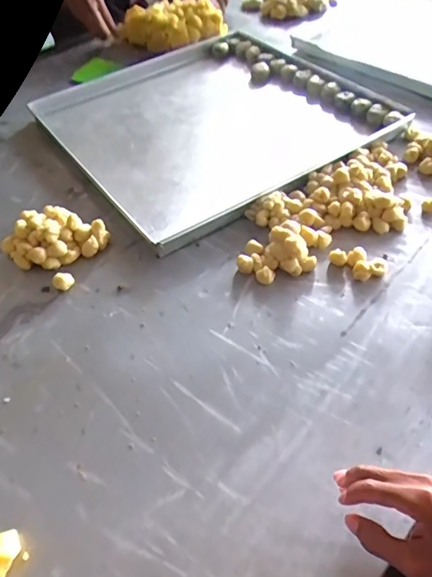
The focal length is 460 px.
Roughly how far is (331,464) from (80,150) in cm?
64.1

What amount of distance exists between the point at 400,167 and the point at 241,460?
496mm

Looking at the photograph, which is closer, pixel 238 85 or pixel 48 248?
pixel 48 248

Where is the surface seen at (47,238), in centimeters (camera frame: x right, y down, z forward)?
(-22.0, -6.5, 60.0)

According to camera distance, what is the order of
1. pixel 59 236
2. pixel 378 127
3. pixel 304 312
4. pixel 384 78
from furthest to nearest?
pixel 384 78 > pixel 378 127 > pixel 59 236 > pixel 304 312

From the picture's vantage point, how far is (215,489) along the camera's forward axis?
0.42 meters

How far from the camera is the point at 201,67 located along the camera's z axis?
0.94 m

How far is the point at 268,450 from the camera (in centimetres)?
44.2

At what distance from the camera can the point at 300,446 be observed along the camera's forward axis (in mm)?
441

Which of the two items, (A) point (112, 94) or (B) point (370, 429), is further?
(A) point (112, 94)

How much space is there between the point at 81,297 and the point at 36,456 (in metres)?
0.20

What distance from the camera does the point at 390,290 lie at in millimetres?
560

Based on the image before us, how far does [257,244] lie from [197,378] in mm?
203

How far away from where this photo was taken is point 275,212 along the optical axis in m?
0.64

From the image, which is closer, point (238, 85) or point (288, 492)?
point (288, 492)

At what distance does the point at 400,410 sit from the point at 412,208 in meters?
0.32

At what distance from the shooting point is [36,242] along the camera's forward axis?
604mm

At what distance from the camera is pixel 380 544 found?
337 millimetres

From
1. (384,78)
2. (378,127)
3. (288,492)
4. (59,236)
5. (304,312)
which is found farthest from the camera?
(384,78)

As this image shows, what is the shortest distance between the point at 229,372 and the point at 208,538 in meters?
0.16

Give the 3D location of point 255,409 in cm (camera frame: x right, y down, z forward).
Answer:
(4.0, 12.3, 46.8)

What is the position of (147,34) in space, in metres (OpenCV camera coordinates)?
(-0.151, -0.565, 1.025)

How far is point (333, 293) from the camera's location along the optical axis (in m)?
0.56
